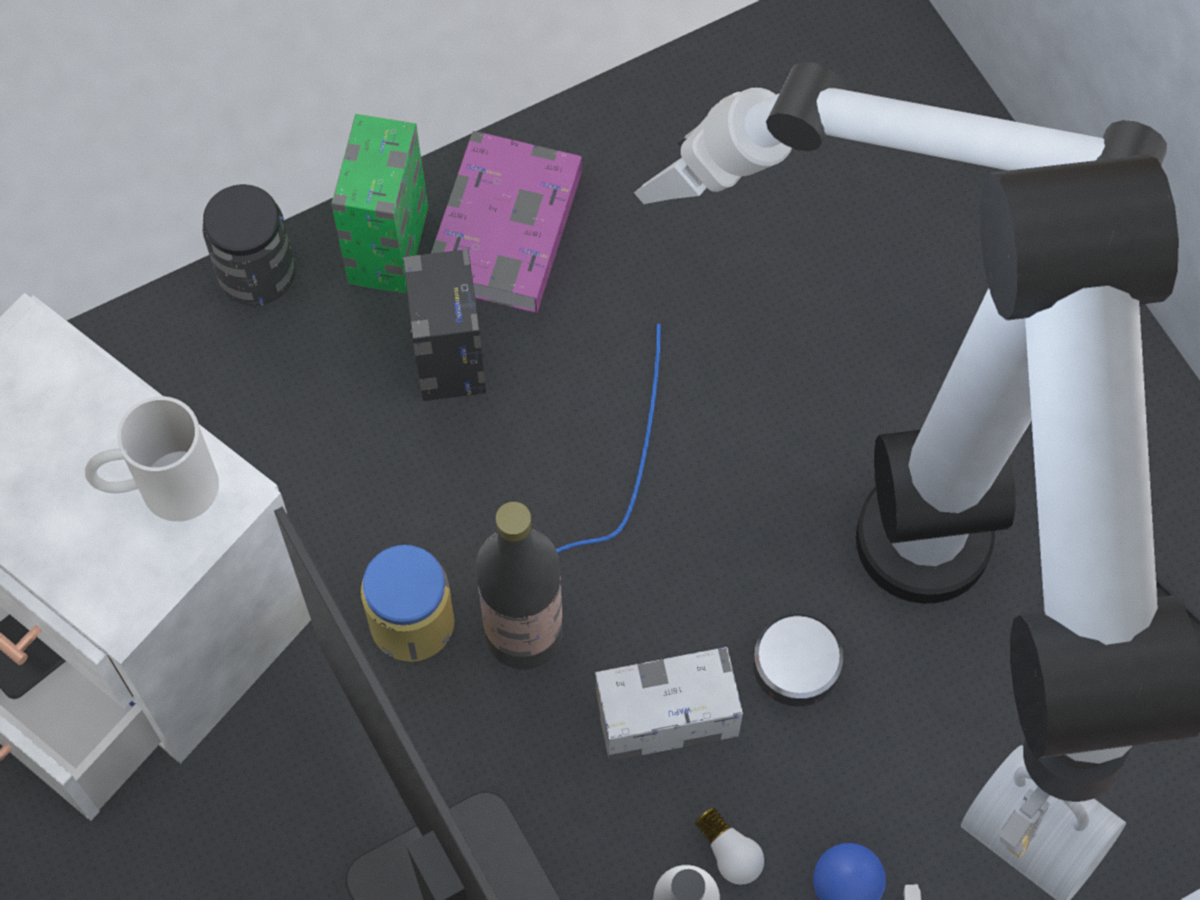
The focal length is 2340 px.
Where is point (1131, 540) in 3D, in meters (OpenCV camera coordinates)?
(0.365, 0.062, 1.608)

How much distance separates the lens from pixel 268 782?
2.23 metres

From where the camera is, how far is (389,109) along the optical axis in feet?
11.47

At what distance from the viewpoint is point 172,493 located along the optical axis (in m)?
1.95

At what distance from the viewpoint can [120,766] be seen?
2.18m

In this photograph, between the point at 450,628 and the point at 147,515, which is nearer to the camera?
the point at 147,515

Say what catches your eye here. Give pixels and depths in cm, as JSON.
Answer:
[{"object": "box", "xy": [380, 201], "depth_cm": 228.5}]

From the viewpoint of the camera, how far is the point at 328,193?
343.9cm

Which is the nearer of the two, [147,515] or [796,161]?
[147,515]

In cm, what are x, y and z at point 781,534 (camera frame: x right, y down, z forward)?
(18.1, 8.4, 232.8)

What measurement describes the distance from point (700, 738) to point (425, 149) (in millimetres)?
1480

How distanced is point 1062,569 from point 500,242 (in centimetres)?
95.4

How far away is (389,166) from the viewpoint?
7.548 ft

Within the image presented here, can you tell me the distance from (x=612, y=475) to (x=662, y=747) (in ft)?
0.95

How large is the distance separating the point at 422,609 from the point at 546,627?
0.12m

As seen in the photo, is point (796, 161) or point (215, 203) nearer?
point (215, 203)

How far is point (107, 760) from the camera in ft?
7.02

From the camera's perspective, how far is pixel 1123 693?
5.269 feet
